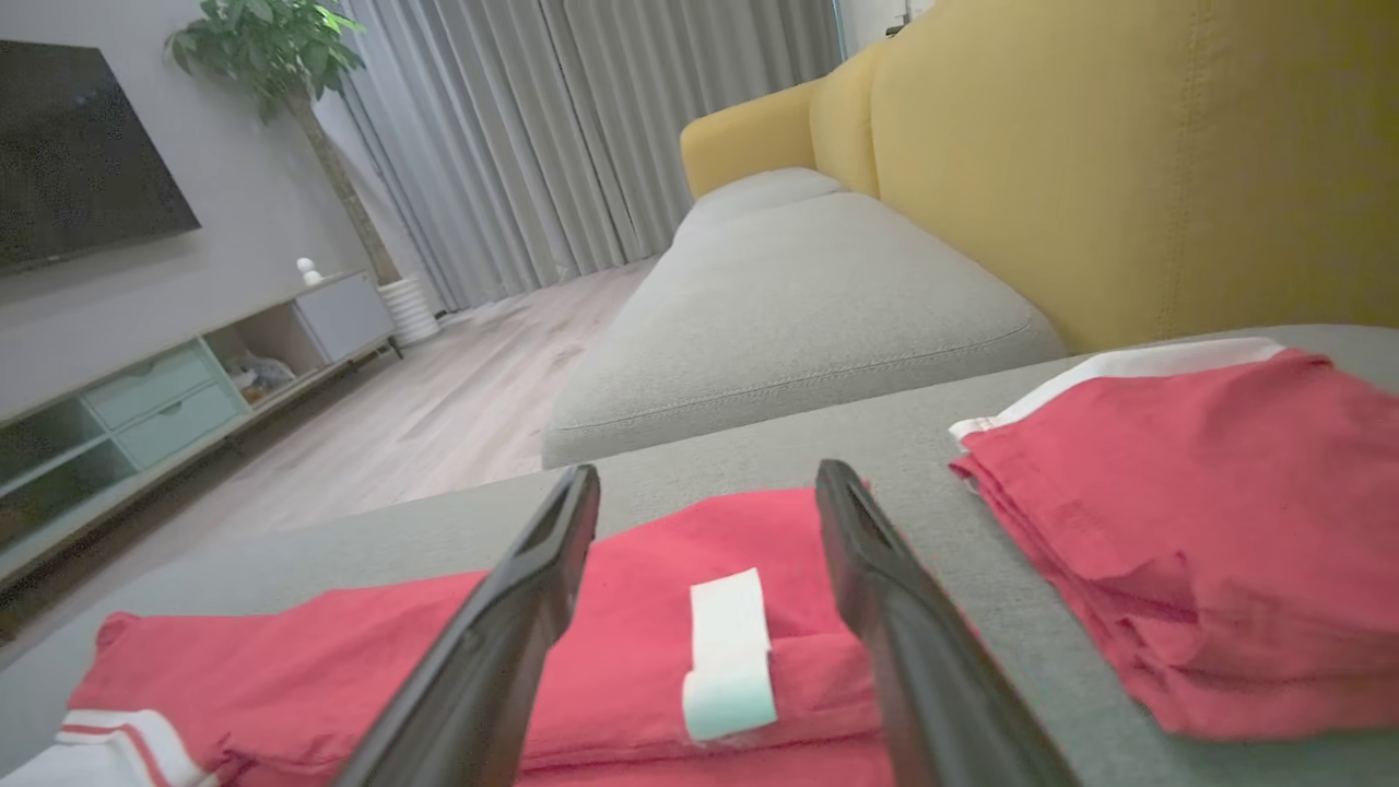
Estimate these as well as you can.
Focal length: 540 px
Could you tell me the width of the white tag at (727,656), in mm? 24 mm
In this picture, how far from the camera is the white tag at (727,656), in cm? 16.1 cm
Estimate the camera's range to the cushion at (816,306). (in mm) 593 mm
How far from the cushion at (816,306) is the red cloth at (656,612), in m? 0.464 m
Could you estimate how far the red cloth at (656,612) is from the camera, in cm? 20.6 cm
